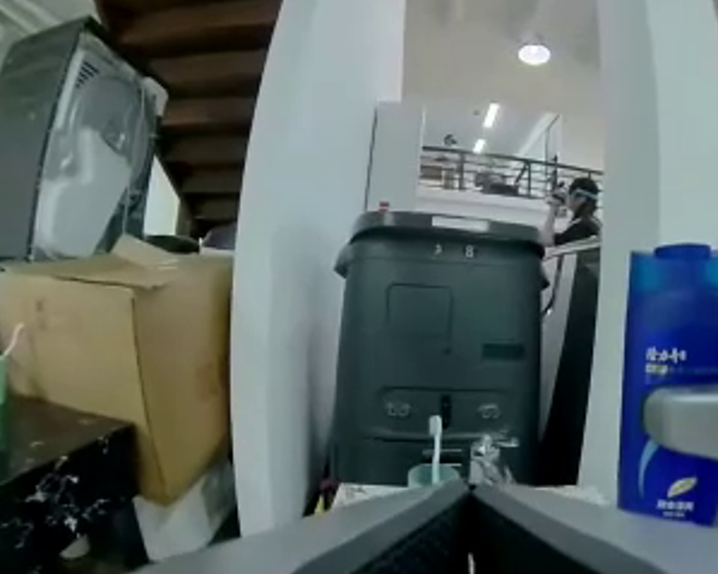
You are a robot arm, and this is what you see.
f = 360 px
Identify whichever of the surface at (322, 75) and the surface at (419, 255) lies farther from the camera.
The surface at (322, 75).
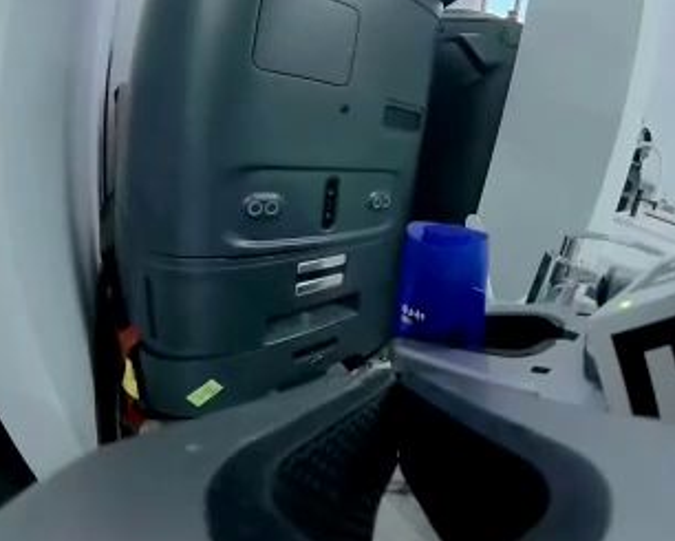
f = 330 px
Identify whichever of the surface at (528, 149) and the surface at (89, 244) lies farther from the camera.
The surface at (89, 244).
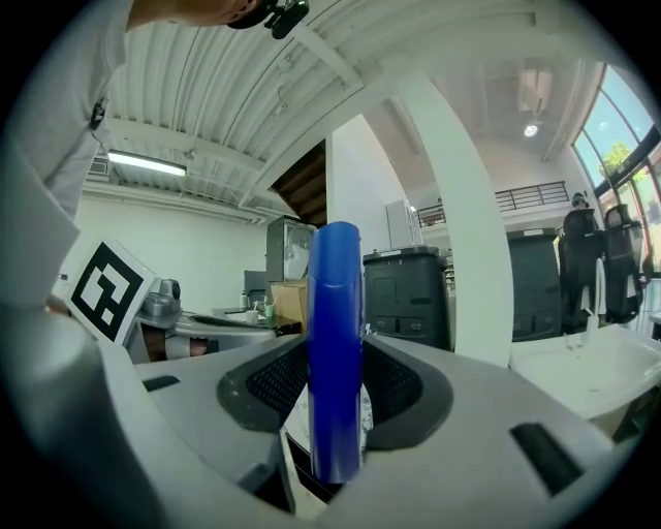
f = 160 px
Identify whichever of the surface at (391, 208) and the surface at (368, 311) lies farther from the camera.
The surface at (391, 208).
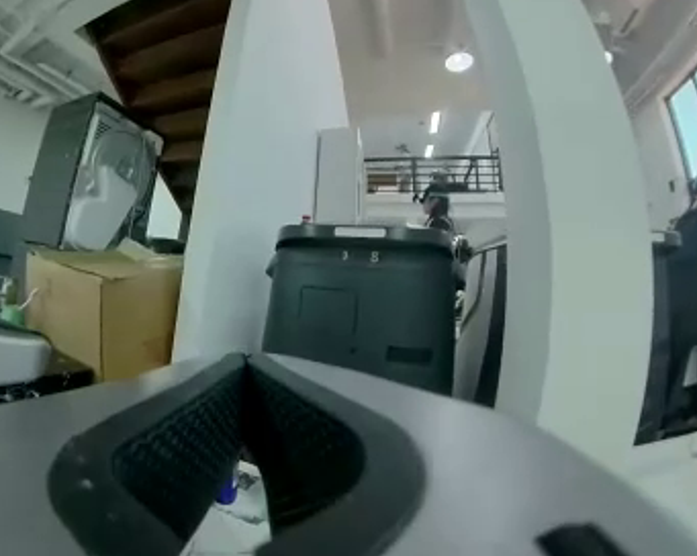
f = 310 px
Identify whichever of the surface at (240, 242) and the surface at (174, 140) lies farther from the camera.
The surface at (174, 140).
